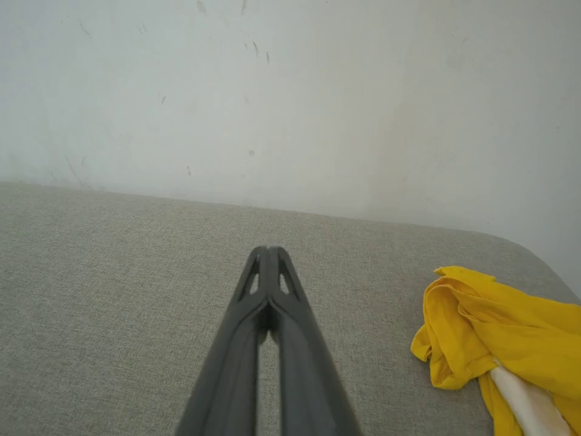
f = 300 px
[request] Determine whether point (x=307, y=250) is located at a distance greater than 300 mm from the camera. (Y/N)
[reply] Y
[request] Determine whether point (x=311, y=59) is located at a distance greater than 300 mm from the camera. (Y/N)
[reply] Y
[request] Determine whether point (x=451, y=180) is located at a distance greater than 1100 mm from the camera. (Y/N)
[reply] N
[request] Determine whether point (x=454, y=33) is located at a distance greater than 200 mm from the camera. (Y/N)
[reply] Y
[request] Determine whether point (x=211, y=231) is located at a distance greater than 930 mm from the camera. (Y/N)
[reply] N
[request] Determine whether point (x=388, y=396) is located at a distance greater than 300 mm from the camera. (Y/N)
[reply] N
